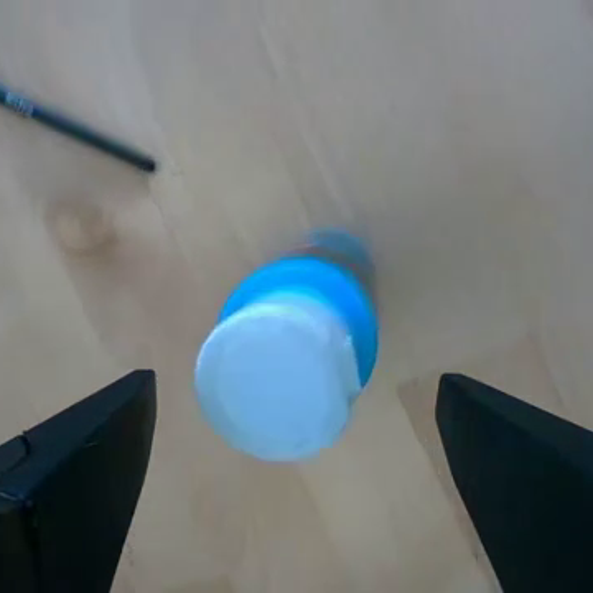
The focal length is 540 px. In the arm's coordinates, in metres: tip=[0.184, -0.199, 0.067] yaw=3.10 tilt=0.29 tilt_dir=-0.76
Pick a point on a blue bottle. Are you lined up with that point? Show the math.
Blue bottle: at (290, 353)
Spot straight below the gripper: (294, 394)
Error right in the picture ≈ 0.001 m
Error up in the picture ≈ 0.014 m
Picture right, in the arm's axes = (cos(yaw), sin(yaw)) = (cos(3.10), sin(3.10)) = (-0.999, 0.042)
Picture up, in the arm's axes = (-sin(yaw), cos(yaw)) = (-0.042, -0.999)
Move = error right · picture right + error up · picture up = 0.001 · (-0.999, 0.042) + 0.014 · (-0.042, -0.999) = (-0.002, -0.014) m
Target = tip + move = (0.184, -0.199) + (-0.002, -0.014) = (0.182, -0.213) m
Length of the move = √((-0.002)² + (-0.014)²) = 0.014 m
Lined up (within 0.02 m)? 0.014 < 0.02, so yes
